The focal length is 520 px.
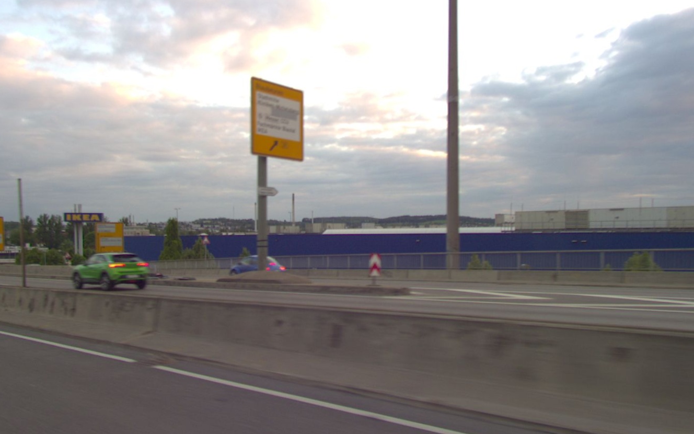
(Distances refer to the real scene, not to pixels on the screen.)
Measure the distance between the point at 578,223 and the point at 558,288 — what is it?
1871 inches

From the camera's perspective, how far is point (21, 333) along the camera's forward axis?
10932 millimetres

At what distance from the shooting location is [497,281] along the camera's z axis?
24209 mm

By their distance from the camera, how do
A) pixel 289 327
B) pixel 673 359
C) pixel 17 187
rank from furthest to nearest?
pixel 17 187 > pixel 289 327 > pixel 673 359

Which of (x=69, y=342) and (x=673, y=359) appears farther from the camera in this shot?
(x=69, y=342)

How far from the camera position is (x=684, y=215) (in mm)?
59398

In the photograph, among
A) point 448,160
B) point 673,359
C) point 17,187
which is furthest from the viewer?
point 448,160

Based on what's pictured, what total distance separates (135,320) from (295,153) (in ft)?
45.9

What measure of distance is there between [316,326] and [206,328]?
2.32 m

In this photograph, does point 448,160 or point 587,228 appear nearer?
point 448,160

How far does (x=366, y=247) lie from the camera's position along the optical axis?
6892 cm

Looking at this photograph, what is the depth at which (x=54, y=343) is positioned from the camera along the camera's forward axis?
9691 mm

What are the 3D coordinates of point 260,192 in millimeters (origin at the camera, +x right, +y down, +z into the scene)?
(-3550, -958, 21114)

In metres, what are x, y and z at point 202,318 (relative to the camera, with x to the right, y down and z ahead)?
(-2.37, 1.61, 8.31)

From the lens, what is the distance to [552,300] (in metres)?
16.0

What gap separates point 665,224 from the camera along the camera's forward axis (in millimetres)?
60385

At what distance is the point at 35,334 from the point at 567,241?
52.5 meters

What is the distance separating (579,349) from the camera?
4.91 metres

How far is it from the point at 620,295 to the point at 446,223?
14028 mm

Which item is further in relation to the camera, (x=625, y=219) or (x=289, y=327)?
(x=625, y=219)

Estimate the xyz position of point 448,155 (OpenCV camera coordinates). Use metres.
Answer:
(5.96, -3.53, 31.85)

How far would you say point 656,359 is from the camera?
4.63m

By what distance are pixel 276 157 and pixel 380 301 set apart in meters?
8.11
